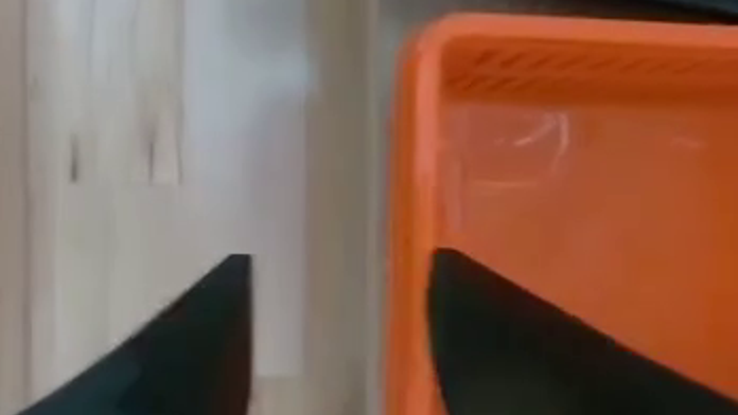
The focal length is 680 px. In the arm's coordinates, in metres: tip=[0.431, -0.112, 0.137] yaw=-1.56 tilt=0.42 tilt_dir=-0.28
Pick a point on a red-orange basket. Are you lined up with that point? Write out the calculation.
Red-orange basket: pixel (649, 267)
Spot straight below the gripper: (256, 229)
Gap right in the picture ≈ 0.118 m
Gap up in the picture ≈ -0.010 m
Picture right, in the arm's axes = (cos(yaw), sin(yaw)) = (cos(-1.56), sin(-1.56)) = (0.011, -1.000)
Picture up, in the arm's axes = (-sin(yaw), cos(yaw)) = (1.000, 0.011)
Move = gap right × picture right + gap up × picture up = 0.118 × (0.011, -1.000) + (-0.010) × (1.000, 0.011) = (-0.009, -0.118) m
Target = tip + move = (0.431, -0.112) + (-0.009, -0.118) = (0.422, -0.230) m
Length of the move = √((-0.009)² + (-0.118)²) = 0.118 m
Lined up (within 0.02 m)? 0.118 ≥ 0.02, so no
